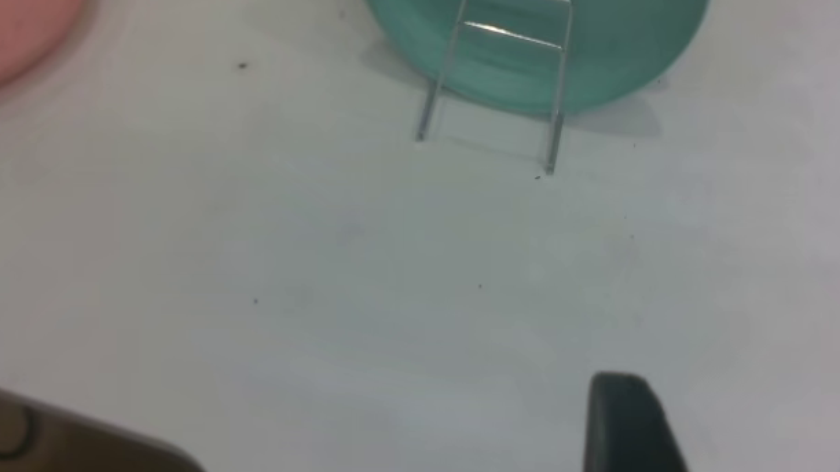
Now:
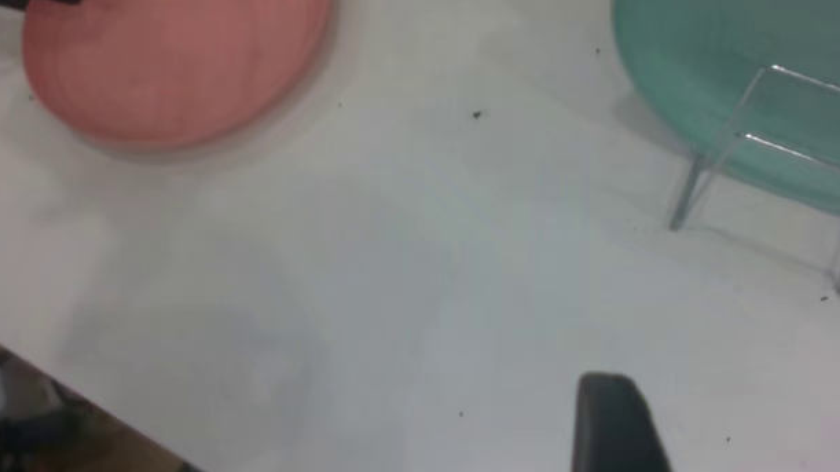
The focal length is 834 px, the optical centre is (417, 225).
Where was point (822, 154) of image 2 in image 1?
[522, 72]
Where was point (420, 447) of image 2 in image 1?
[223, 335]
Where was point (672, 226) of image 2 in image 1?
[419, 137]
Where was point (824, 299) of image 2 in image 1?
[537, 178]
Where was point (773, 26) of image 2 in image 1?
out of view
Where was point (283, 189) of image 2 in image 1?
[62, 138]
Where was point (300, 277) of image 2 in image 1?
[88, 210]
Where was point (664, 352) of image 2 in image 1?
[425, 230]
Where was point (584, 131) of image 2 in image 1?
[339, 73]
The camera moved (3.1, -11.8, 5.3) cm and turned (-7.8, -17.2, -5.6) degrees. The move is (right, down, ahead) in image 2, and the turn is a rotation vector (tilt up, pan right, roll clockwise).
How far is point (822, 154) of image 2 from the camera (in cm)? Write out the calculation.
In image 1: (522, 72)
Lens distortion: small
With the camera's turn undone = (522, 72) rotated by (7.8, 17.2, 5.6) degrees = (827, -44)
Shift in y = -44 − 154 = -198 px
Pixels from centre = -44 − 225 = -269 px
Depth = (focal length × move down − pixels from centre × move ahead) / shift = (834 × (-11.8) − (-269) × 5.3) / (-198) = (-9841.2 − (-1425.7)) / (-198) = -8415.5 / (-198) = 42.5 cm
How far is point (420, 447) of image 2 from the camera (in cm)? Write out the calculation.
In image 1: (223, 335)
Lens distortion: small
With the camera's turn undone = (223, 335) rotated by (7.8, 17.2, 5.6) degrees = (473, 212)
Shift in y = 212 − 447 = -235 px
Pixels from centre = 212 − 225 = -13 px
Depth = (focal length × move down − pixels from centre × move ahead) / shift = (834 × (-11.8) − (-13) × 5.3) / (-235) = (-9841.2 − (-68.9)) / (-235) = -9772.3 / (-235) = 41.6 cm
